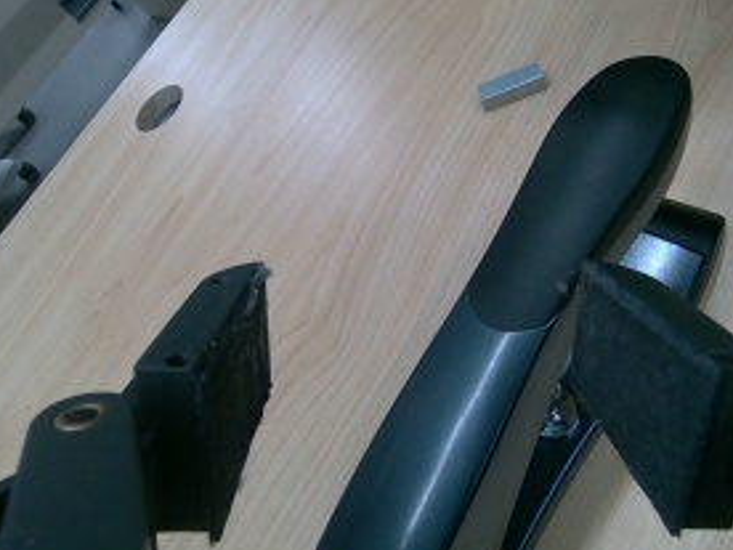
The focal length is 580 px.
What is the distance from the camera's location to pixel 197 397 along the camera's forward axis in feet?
0.232

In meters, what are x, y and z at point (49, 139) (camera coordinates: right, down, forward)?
(-1.005, -0.429, 1.800)

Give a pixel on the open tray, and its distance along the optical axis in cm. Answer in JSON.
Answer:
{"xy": [662, 253], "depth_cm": 22.5}

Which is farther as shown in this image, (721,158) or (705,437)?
(721,158)

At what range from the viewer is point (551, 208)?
0.158 metres

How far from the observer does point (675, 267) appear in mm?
220

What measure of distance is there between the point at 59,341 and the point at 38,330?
29 mm

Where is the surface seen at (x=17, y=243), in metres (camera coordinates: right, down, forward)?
(-0.289, -0.026, 0.471)

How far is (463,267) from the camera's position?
0.914 feet

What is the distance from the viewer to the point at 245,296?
0.091m

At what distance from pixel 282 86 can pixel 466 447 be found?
332 millimetres

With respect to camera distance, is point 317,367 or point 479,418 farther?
point 317,367

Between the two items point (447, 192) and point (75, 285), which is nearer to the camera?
point (447, 192)

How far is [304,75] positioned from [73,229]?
0.216 metres

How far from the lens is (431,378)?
159 millimetres

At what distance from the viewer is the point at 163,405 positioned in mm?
71

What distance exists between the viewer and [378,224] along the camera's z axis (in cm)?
31.4

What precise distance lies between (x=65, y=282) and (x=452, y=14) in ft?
1.080
